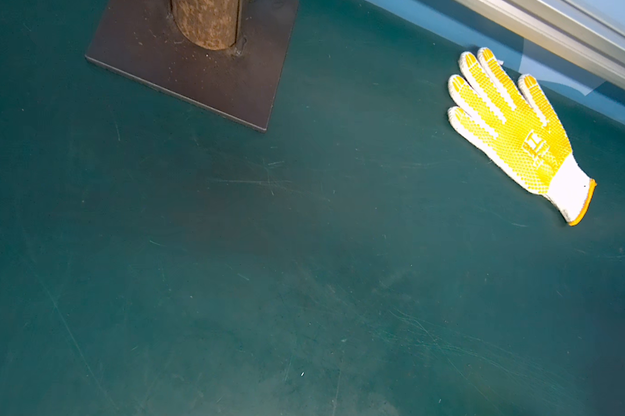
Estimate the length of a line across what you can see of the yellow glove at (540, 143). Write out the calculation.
Physical size ≈ 20.5 cm
Opposite edges: (463, 77), (593, 188)
Apparent size = √((593 - 463)² + (188 - 77)²) = 171 px
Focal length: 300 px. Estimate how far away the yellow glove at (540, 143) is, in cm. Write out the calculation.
Distance = focal length · physical size / apparent size = 300 · 20.5 / 171 = 36.0 cm
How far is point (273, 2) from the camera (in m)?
0.298
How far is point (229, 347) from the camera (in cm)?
23.2
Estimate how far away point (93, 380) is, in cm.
20.3
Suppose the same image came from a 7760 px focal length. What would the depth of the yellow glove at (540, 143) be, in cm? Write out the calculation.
Distance = focal length · physical size / apparent size = 7760 · 20.5 / 171 = 930.3 cm
